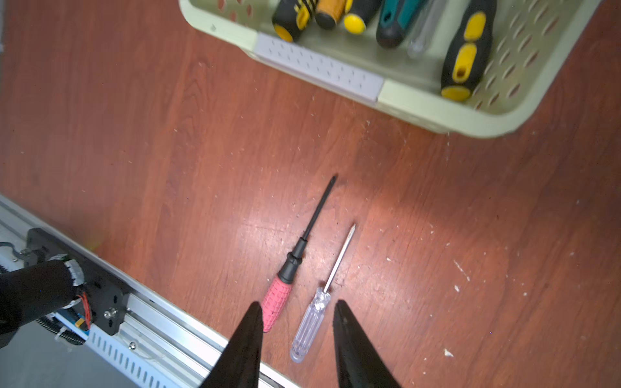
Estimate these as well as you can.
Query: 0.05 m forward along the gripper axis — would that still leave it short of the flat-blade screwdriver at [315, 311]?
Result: yes
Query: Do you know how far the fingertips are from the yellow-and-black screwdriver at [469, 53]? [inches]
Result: The separation between the fingertips and the yellow-and-black screwdriver at [469, 53] measures 7.2 in.
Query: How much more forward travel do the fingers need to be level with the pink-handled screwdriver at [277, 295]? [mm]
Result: Along where the gripper points, the separation between its tips and the pink-handled screwdriver at [277, 295] is 83 mm.
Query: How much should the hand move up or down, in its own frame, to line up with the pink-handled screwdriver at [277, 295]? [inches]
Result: The up/down move of the end effector in its own frame that lines it up with the pink-handled screwdriver at [277, 295] is 3.6 in down.
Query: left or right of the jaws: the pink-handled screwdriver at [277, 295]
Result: Relative to the gripper, the pink-handled screwdriver at [277, 295] is on the left.
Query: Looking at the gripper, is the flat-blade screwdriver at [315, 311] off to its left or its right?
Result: With the gripper as reference, the flat-blade screwdriver at [315, 311] sits to the right.
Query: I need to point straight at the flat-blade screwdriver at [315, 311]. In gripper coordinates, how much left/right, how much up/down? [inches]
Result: The in-plane displacement from the gripper axis to the flat-blade screwdriver at [315, 311] amounts to 0.7 in right and 4.2 in down.
